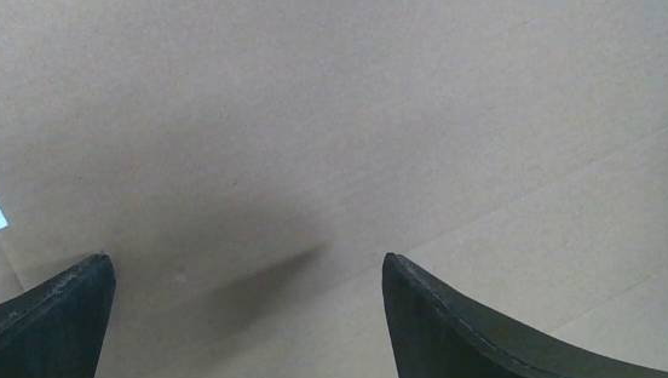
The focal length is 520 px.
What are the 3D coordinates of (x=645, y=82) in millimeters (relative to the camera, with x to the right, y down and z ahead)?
(117, -40, 214)

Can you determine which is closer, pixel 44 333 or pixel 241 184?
pixel 44 333

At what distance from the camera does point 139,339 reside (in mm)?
153

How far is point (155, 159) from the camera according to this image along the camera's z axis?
145 mm

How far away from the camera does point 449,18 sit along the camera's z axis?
17.5 cm

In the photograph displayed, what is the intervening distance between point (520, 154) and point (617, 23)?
60 mm

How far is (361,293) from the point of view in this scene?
0.593 ft

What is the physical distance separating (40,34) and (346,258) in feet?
0.369

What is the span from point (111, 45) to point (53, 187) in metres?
0.042

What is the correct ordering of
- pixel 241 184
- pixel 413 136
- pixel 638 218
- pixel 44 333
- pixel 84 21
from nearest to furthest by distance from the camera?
pixel 44 333 < pixel 84 21 < pixel 241 184 < pixel 413 136 < pixel 638 218

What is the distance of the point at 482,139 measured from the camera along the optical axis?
18.9 cm

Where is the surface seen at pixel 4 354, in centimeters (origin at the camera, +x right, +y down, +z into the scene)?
(-5.5, 2.7, 8.0)

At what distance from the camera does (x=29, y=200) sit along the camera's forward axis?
13.3 centimetres

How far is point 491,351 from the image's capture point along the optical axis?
0.271 ft

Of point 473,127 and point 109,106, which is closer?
point 109,106

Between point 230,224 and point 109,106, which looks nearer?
point 109,106

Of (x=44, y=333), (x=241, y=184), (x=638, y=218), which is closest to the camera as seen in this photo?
(x=44, y=333)

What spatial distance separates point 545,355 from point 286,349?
0.108 m

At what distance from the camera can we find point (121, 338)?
150 mm

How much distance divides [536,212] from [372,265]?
6.9cm

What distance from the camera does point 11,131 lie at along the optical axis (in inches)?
5.07

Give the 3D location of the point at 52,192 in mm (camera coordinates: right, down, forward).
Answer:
(-77, 1, 136)

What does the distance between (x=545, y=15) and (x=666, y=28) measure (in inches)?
2.25
